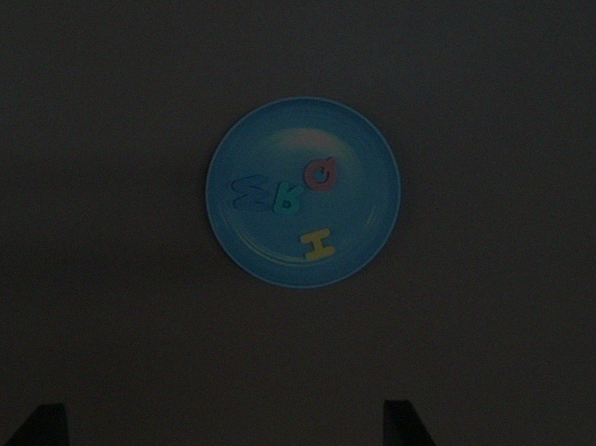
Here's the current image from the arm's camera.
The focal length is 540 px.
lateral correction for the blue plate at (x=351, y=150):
Right.
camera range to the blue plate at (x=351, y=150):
55.2 cm.
